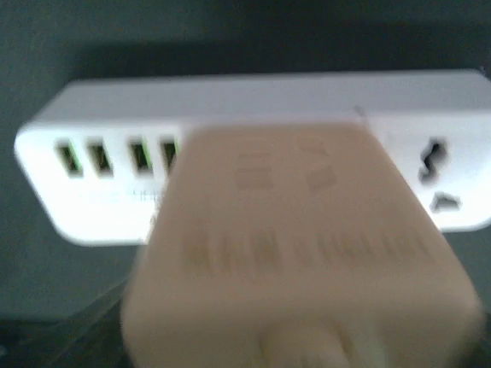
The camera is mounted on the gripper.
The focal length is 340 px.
Give the depth of the beige cube plug at x=295, y=254 relative to the camera.
A. 5.1 cm
B. 10.0 cm
C. 19.7 cm
=> A
In the image from the wrist camera, what shift lines the gripper up on the beige cube plug at x=295, y=254?
A. 0.2 cm to the right, 3.7 cm up
B. 0.2 cm to the right, 3.7 cm down
=> A
Question for the scene: gripper goes 4 cm ahead in its facing direction — is the white power strip at x=96, y=152 still beyond it?
A. Yes
B. No
=> B
Using the camera on the wrist, should the hand be nudged up or down to point right at the white power strip at x=96, y=152?
A. down
B. up
=> B
From the wrist camera view, is the white power strip at x=96, y=152 on the gripper's left side?
A. No
B. Yes
=> B
